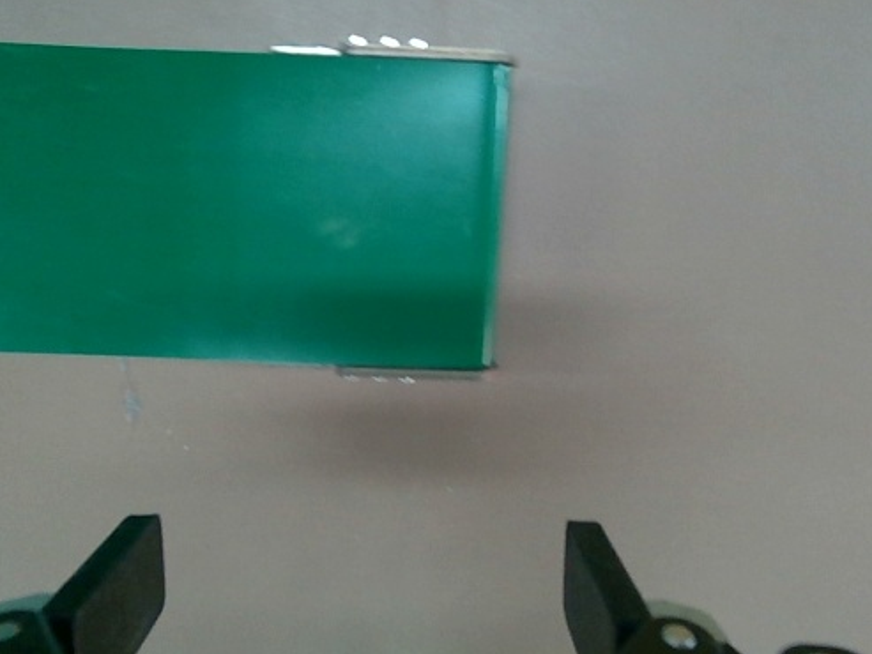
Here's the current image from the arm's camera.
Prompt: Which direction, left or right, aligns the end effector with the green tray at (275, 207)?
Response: Left.

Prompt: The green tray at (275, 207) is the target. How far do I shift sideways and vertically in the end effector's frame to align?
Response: 54 millimeters left, 79 millimeters up.

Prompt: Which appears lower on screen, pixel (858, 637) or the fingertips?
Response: Pixel (858, 637).

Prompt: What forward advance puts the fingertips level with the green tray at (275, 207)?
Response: 173 millimeters.

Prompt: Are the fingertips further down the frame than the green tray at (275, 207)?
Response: Yes.

